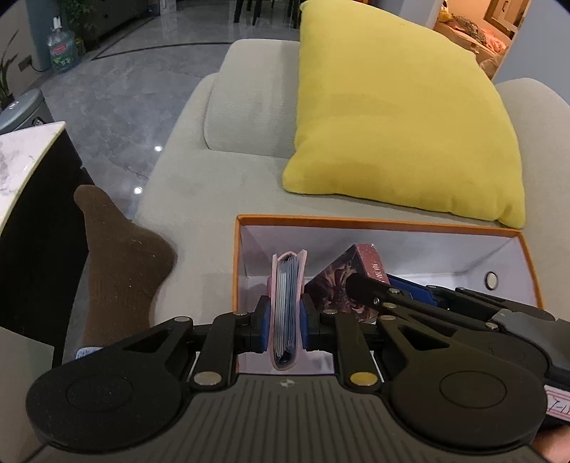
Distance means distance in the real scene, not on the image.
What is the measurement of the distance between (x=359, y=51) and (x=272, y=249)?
319mm

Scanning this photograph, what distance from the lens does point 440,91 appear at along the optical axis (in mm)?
313

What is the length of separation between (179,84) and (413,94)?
1.287 m

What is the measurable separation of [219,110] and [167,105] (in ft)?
2.939

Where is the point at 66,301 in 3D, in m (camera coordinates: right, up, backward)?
(-0.592, -0.163, -0.529)

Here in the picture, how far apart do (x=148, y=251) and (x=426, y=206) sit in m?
0.351

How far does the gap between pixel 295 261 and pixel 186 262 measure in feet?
0.617

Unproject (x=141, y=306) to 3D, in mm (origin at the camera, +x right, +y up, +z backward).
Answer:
(-146, -67, -237)

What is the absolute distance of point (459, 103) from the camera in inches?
12.37

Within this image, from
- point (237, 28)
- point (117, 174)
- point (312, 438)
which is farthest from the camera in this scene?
point (237, 28)

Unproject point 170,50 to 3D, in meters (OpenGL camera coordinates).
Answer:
(-0.823, 1.362, -1.427)

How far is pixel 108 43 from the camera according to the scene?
1598 millimetres

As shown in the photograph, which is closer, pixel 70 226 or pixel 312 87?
pixel 312 87

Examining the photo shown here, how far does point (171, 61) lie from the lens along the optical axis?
4.325ft

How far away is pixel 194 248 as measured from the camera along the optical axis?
11.91 inches

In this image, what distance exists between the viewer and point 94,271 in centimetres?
22.7

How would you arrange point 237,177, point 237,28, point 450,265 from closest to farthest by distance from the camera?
1. point 450,265
2. point 237,177
3. point 237,28

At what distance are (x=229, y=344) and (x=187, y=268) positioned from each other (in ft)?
0.754

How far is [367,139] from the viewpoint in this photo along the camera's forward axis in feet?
0.979

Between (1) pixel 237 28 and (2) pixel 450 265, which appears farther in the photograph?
(1) pixel 237 28

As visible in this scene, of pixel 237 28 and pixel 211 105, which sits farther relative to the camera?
pixel 237 28

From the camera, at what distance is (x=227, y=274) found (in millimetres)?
291

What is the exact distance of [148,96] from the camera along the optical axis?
1.106m
